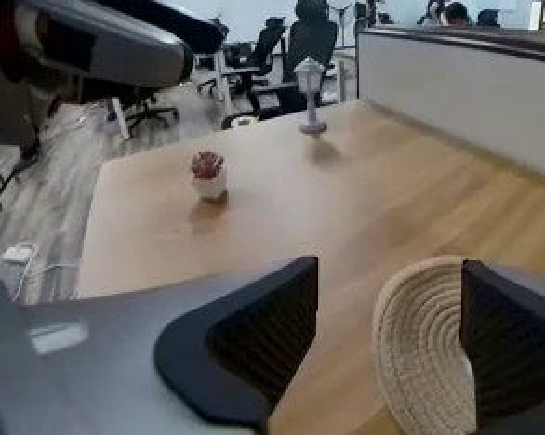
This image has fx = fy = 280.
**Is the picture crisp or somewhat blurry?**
Somewhat blurry

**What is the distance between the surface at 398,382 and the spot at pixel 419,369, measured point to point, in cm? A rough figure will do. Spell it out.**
two centimetres

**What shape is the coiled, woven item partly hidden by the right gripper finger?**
Round

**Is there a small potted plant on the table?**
Yes, there is

